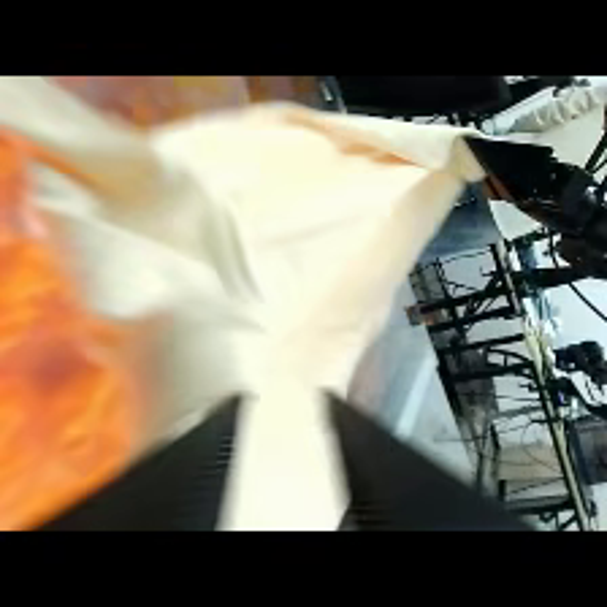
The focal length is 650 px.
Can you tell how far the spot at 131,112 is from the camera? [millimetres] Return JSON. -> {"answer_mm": 564}
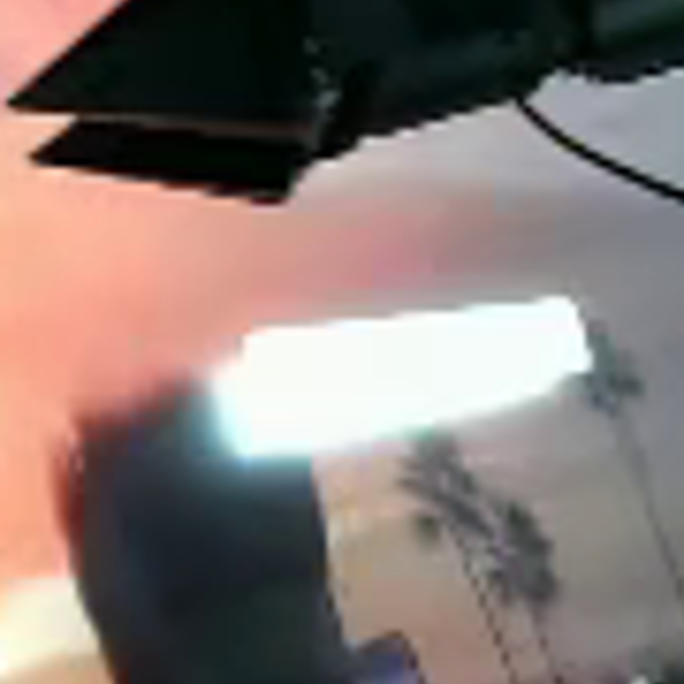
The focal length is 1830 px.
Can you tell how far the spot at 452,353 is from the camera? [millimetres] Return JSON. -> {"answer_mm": 736}
